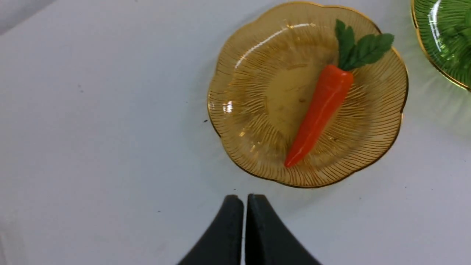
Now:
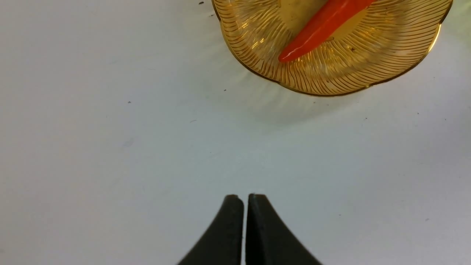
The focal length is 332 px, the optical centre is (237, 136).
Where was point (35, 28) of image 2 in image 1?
[79, 162]
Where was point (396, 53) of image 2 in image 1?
[372, 138]
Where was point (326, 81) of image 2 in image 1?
[317, 171]
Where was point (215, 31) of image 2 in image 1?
[219, 141]
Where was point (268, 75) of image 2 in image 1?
[266, 174]
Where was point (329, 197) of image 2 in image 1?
out of view
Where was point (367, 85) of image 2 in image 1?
[351, 172]
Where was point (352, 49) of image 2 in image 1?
[335, 139]
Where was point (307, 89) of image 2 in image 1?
[301, 182]
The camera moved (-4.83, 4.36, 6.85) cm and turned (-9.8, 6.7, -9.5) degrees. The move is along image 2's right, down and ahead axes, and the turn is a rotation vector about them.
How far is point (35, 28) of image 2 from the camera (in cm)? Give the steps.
In image 1: (79, 162)
Lens distortion: small
Without the rotation = (79, 162) rotated by (9.8, -6.7, 9.5) degrees = (29, 73)
Disparity in y = 73 - 28 = 45 px
Pixels from centre = 73 - 136 = -63 px
Depth = (focal length * move down - pixels from centre * move ahead) / disparity = (332 * 4.36 - (-63) * 6.85) / 45 = (1447.52 - (-431.55)) / 45 = 1879.07 / 45 = 41.8 cm
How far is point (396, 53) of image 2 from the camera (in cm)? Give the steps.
In image 1: (372, 138)
Lens distortion: small
Without the rotation = (372, 138) rotated by (9.8, -6.7, 9.5) degrees = (332, 101)
Disparity in x = 332 - 396 = -64 px
Pixels from centre = 332 - 237 = 95 px
Depth = (focal length * move right - pixels from centre * move ahead) / disparity = (332 * (-4.83) - 95 * 6.85) / (-64) = (-1603.56 - 650.75) / (-64) = -2254.31 / (-64) = 35.2 cm
